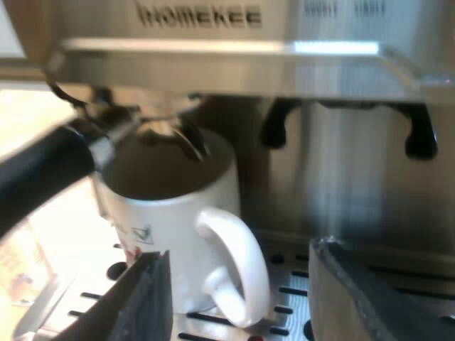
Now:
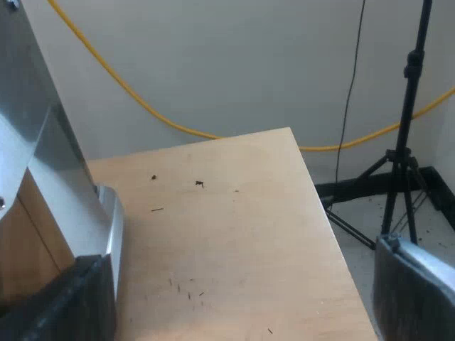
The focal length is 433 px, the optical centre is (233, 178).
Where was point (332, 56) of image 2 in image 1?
out of view
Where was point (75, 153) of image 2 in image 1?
out of view
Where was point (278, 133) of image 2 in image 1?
out of view
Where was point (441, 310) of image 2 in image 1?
on the gripper
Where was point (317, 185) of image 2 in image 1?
out of view
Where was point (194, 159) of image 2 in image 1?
out of view
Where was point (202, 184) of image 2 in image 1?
out of view
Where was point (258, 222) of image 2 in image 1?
out of view
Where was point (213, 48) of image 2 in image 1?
out of view
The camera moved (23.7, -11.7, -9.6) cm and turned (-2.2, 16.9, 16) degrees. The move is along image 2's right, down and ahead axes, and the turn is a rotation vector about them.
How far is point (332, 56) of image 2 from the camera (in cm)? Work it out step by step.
In image 1: out of view, so can't triangulate
Depth by eye ≈ 115.9 cm
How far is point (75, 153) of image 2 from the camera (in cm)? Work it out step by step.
In image 1: out of view, so can't triangulate
Depth by eye ≈ 44.0 cm
